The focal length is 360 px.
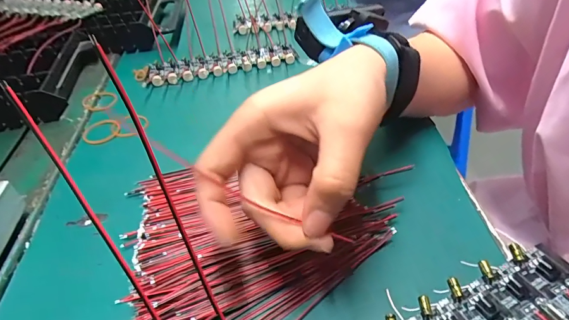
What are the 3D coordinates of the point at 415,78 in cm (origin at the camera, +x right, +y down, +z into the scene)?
(8.6, -5.4, 23.9)

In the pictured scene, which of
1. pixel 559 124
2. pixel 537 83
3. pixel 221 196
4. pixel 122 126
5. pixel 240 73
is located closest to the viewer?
pixel 221 196

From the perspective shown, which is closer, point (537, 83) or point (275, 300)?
point (275, 300)

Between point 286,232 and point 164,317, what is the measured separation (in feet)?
0.271

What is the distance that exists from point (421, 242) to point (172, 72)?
29.7cm

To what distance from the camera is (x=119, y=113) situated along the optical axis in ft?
1.133

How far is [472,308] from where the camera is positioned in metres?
0.142

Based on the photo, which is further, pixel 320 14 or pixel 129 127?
pixel 129 127

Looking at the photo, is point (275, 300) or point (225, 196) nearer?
point (225, 196)

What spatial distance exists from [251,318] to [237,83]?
24.8 cm

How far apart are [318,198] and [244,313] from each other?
8.2 centimetres

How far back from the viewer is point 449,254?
21.5 centimetres

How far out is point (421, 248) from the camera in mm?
221

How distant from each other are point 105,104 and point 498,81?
1.162ft

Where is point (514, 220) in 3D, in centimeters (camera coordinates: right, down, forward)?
(22.4, 5.9, 35.4)

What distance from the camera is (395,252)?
21.9 centimetres

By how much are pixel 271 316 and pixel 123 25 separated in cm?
37.6

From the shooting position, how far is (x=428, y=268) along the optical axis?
0.210m

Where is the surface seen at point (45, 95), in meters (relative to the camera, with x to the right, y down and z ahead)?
(-0.208, -0.057, 0.318)

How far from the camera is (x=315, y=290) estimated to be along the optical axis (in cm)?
20.3

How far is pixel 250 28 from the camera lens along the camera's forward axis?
46.7 centimetres

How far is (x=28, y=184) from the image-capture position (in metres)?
0.288

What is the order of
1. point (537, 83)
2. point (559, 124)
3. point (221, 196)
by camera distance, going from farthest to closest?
1. point (537, 83)
2. point (559, 124)
3. point (221, 196)
